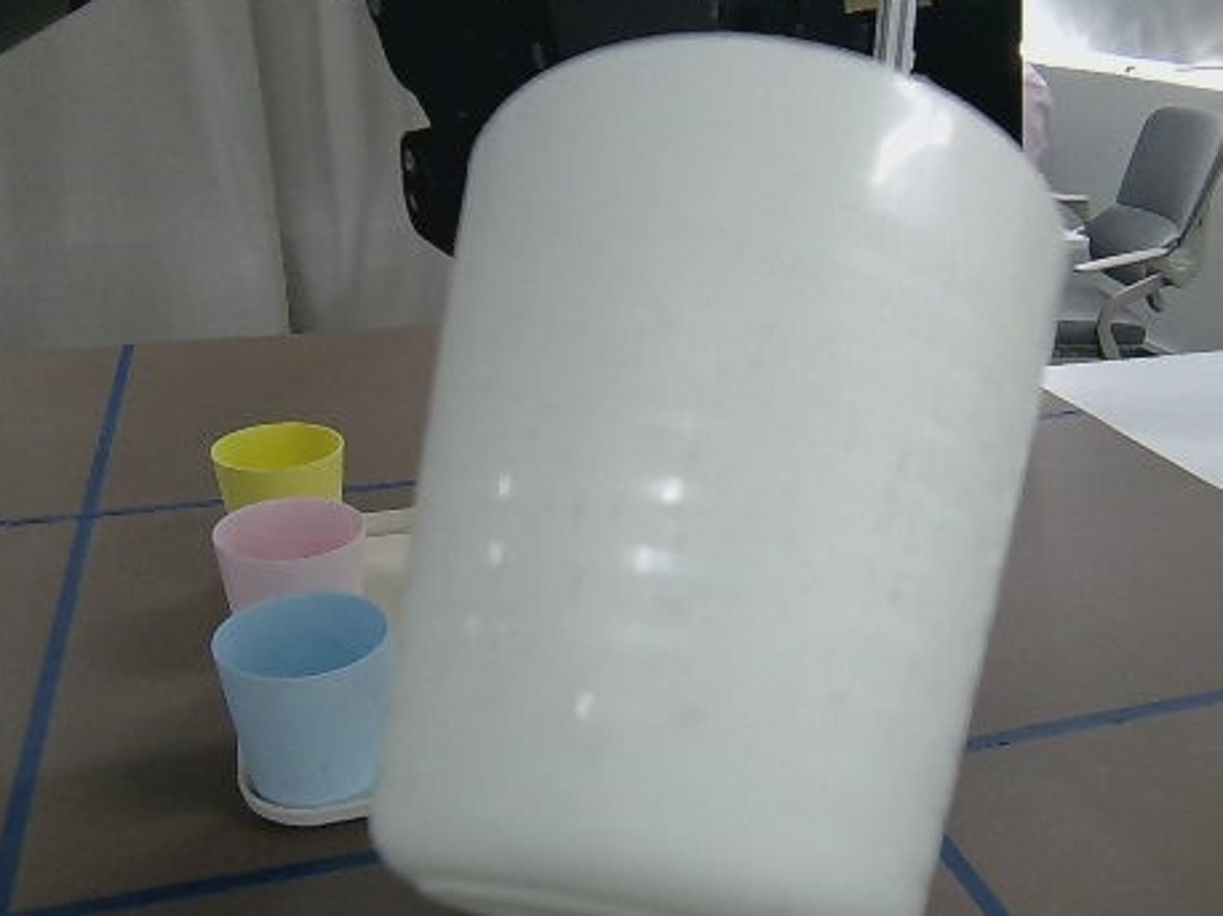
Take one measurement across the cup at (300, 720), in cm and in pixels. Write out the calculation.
Real size ≈ 9.6 cm
Opposite edges: (300, 596), (300, 807)
Size in the image = 807 - 596 = 211 px
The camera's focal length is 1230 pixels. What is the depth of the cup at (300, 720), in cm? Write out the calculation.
Depth = focal length × real size / size in the image = 1230 × 9.6 / 211 = 56.0 cm
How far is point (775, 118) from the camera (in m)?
0.135
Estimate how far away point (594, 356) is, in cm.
13.4
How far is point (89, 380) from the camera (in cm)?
109.2
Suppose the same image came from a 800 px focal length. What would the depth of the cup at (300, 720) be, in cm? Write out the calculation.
Depth = focal length × real size / size in the image = 800 × 9.6 / 211 = 36.4 cm
